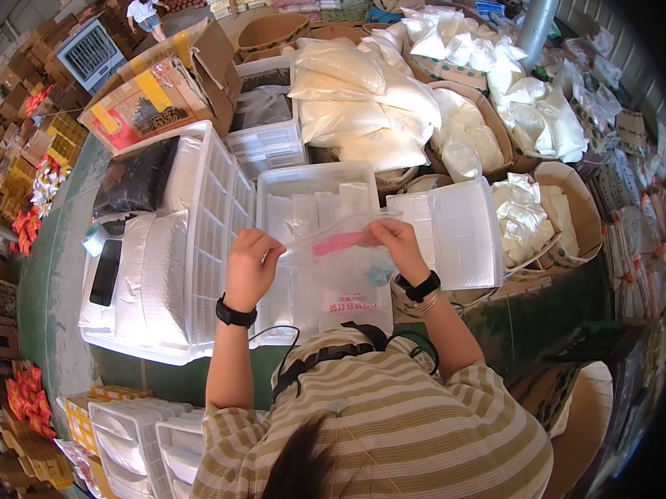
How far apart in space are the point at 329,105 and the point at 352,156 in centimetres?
21.9

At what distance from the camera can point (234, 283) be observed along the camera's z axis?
33.3 centimetres

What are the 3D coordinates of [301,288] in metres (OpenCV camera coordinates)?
(-0.094, 0.120, 0.771)

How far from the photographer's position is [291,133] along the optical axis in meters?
0.82

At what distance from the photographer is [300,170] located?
0.89 m

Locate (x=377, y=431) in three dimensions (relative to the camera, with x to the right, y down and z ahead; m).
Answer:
(0.044, 0.158, 0.180)

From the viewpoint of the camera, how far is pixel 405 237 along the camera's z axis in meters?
0.39

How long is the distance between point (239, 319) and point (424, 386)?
260 millimetres

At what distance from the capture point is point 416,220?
96.2 cm

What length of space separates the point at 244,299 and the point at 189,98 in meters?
0.60

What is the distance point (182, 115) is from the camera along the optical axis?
0.58 meters

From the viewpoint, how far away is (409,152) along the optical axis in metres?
0.91

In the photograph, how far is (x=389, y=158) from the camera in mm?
898

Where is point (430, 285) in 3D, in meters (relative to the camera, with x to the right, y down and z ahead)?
(0.159, 0.058, 0.390)

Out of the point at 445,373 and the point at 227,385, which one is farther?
the point at 445,373

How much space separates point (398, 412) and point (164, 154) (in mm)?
658

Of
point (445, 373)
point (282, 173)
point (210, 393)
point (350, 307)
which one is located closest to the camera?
point (210, 393)

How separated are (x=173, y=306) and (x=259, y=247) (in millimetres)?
219

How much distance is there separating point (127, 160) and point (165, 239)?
283 millimetres

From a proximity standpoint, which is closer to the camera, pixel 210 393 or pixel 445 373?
pixel 210 393

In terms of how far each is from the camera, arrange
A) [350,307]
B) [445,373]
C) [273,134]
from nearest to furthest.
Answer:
[445,373] < [350,307] < [273,134]

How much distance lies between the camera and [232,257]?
0.34m
